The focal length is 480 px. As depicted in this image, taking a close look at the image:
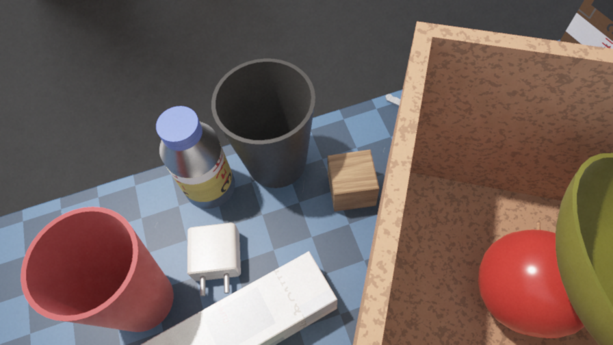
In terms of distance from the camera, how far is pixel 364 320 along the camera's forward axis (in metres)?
0.20

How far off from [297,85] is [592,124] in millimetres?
208

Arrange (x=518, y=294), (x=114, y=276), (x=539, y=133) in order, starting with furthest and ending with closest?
(x=114, y=276)
(x=539, y=133)
(x=518, y=294)

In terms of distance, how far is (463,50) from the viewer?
0.28 m

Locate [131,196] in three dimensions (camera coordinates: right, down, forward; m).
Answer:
(-0.158, 0.021, 0.429)

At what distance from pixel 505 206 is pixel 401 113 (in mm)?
200

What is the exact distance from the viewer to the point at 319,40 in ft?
5.55

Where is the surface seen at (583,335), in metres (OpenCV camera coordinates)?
(0.206, 0.121, 0.354)

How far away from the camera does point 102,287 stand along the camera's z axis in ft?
1.21

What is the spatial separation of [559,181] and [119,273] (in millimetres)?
357

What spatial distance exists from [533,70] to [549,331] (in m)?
0.17

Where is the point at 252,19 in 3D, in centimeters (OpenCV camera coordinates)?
(-19.8, -56.4, 175.5)

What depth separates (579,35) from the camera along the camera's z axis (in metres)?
0.42

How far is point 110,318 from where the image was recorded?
298mm

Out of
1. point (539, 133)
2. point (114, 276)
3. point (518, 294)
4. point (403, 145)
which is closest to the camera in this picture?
point (403, 145)

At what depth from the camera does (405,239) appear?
395 mm

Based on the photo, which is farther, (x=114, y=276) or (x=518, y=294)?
(x=114, y=276)

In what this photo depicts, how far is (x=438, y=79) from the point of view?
0.31m

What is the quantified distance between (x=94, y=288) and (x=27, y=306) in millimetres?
78

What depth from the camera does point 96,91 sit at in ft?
5.37

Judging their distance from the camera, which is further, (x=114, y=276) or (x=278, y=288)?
(x=114, y=276)

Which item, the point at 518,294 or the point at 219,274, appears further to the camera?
the point at 219,274

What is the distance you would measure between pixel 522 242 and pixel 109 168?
1403 millimetres
